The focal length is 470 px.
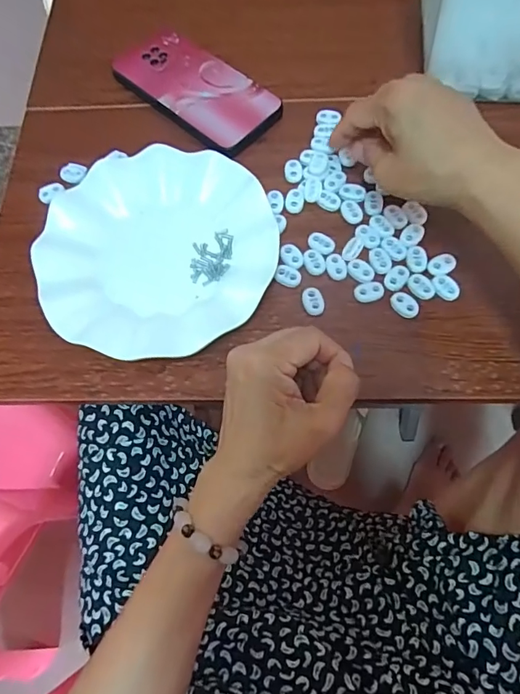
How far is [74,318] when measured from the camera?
0.35 m

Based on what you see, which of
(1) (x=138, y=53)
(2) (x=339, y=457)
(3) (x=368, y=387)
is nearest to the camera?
(3) (x=368, y=387)

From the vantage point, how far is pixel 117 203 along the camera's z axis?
0.40 meters

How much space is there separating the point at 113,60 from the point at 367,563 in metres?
0.56

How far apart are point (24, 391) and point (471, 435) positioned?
0.75 metres

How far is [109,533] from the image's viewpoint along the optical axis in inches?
16.29

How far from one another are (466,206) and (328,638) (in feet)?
1.25

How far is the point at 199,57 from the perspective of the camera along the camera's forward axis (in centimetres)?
45.5

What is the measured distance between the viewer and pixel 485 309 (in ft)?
1.16

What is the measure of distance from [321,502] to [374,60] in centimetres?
48.2

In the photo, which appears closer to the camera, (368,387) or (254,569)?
(368,387)

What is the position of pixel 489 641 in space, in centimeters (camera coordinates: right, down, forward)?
(18.2, 23.3, 36.8)

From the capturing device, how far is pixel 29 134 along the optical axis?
441 millimetres

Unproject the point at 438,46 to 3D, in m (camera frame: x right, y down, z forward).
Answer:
(0.162, -0.272, 0.421)

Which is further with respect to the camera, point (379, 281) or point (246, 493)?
point (379, 281)

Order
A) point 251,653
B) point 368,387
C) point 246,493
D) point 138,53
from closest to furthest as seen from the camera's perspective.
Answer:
point 246,493 → point 368,387 → point 251,653 → point 138,53

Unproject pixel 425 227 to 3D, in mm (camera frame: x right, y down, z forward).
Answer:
(135, -97, 379)

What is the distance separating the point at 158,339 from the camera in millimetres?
348

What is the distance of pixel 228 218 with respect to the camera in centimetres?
38.4

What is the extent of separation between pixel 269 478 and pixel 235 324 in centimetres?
11.2

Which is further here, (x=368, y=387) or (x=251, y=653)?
(x=251, y=653)

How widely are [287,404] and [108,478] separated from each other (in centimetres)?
22.8

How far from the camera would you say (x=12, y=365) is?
0.36 m
